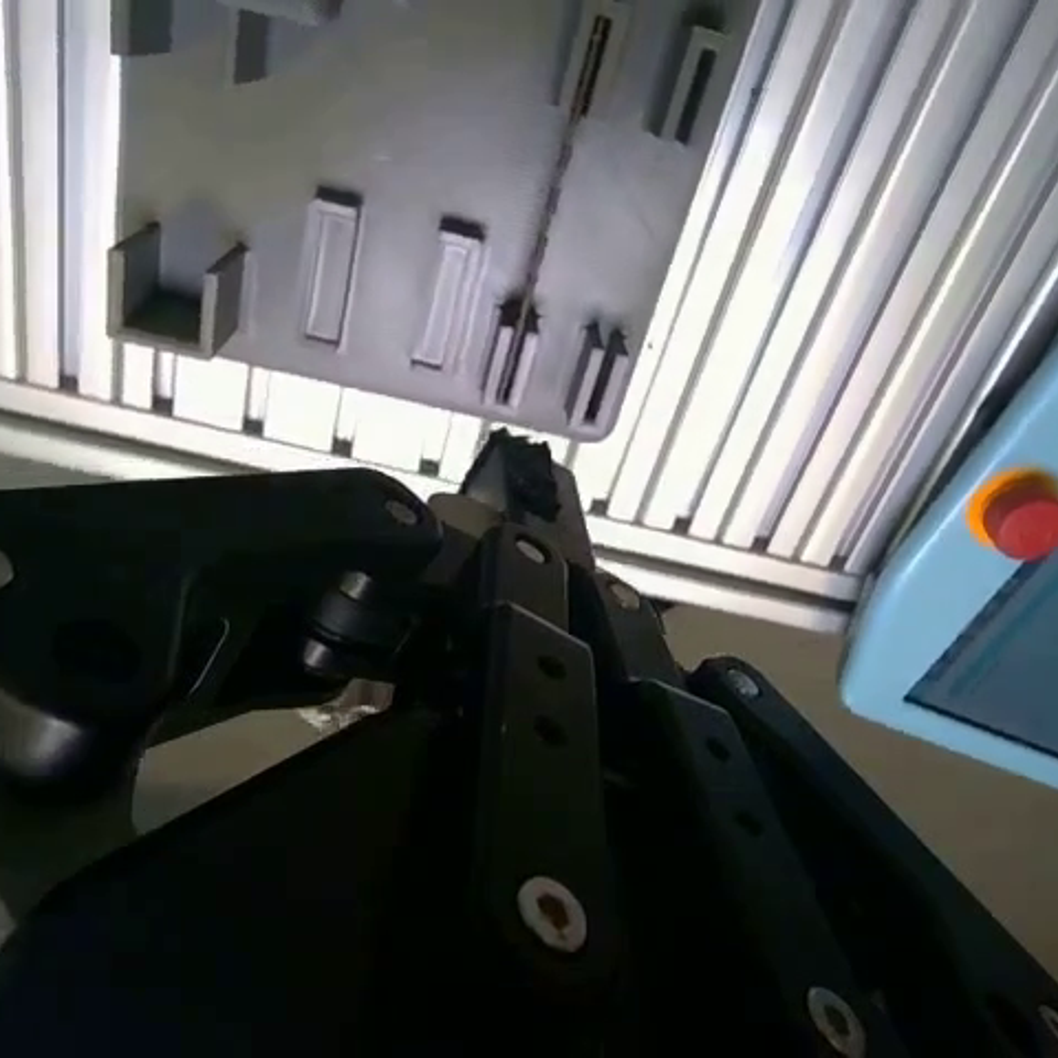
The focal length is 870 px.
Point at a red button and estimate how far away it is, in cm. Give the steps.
Position in the image: (1023, 519)
Edges: (1004, 492), (1050, 552)
Apparent size = √((1050 - 1004)² + (552 - 492)²) = 76 px
Real size ≈ 3.0 cm
Depth = focal length · real size / apparent size = 870 · 3.0 / 76 = 34.3 cm
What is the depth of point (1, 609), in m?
0.069
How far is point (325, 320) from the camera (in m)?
0.341
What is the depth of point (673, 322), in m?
0.354
